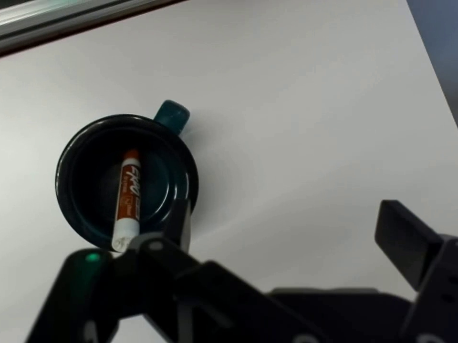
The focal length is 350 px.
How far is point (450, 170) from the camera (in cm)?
45.2
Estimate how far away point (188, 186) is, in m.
0.261
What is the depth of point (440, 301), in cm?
8.3
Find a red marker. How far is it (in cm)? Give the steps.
Location: (130, 190)
Edges: (117, 199), (140, 202)
Size in the image = sqrt((140 - 117)^2 + (202 - 199)^2) = 23 px
Physical size ≈ 1.6 cm
Distance from the camera = focal length * physical size / size in the image = 350 * 1.6 / 23 = 24.3 cm
